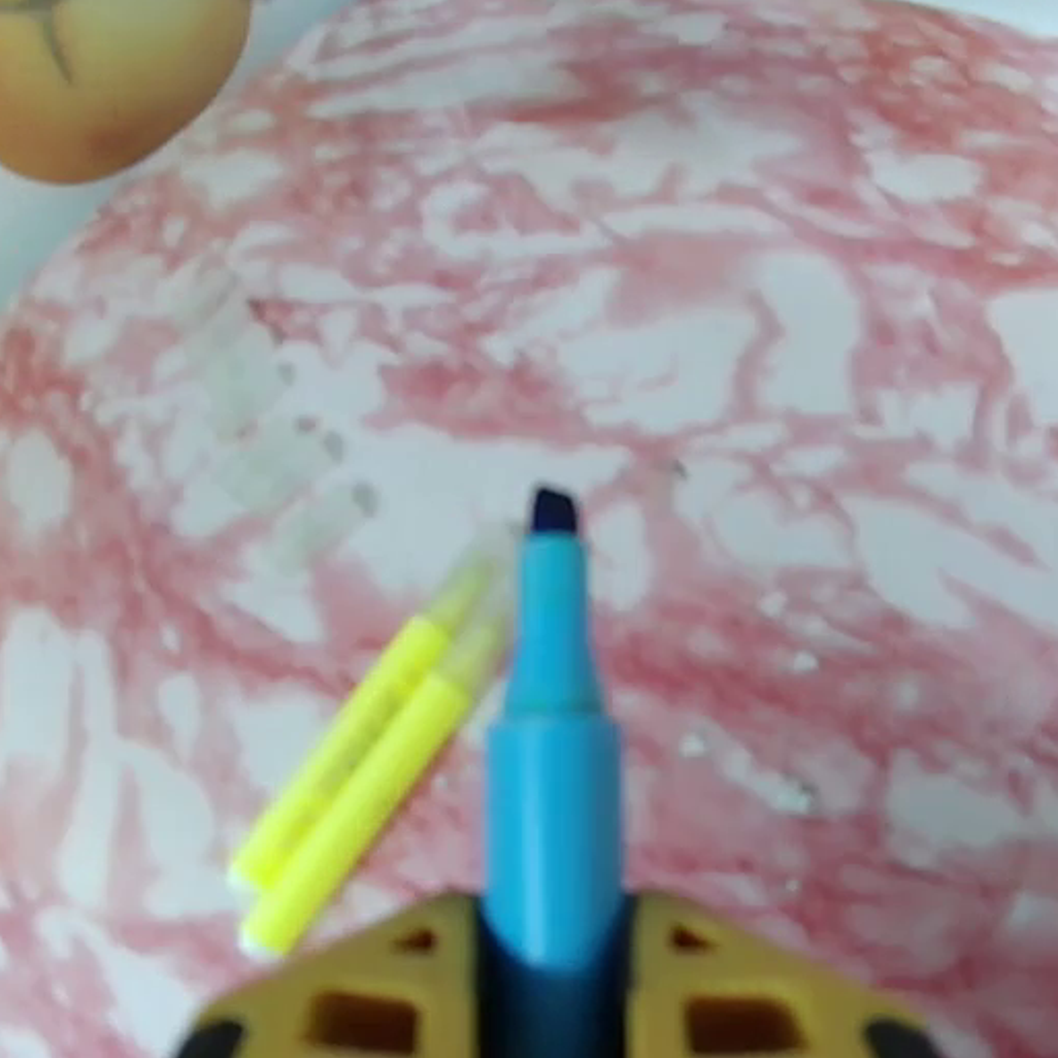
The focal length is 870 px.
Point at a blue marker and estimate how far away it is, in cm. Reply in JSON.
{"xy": [551, 906], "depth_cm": 8.0}
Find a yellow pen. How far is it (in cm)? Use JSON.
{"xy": [380, 782], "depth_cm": 22.0}
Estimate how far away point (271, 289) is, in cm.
37.5
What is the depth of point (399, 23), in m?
0.525
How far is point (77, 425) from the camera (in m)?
0.365
